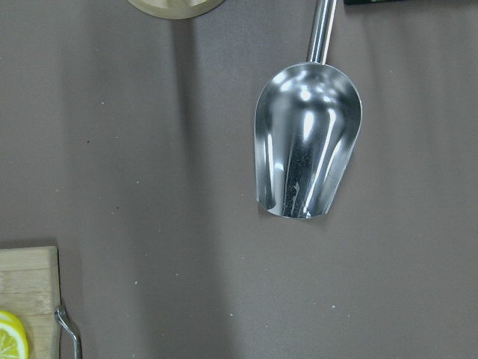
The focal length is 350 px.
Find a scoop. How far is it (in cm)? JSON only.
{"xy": [306, 149], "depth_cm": 32.9}
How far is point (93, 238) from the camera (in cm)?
36.0
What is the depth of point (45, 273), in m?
0.34
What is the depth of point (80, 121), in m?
0.36
